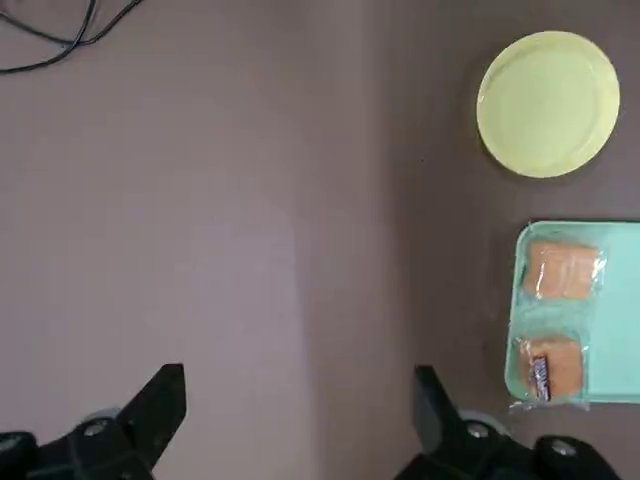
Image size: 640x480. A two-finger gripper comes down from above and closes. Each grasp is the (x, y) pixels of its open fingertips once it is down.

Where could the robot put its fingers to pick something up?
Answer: [[516, 33], [532, 80]]

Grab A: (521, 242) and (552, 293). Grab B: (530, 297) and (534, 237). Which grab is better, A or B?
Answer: B

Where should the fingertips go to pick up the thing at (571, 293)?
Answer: [[552, 299], [557, 237]]

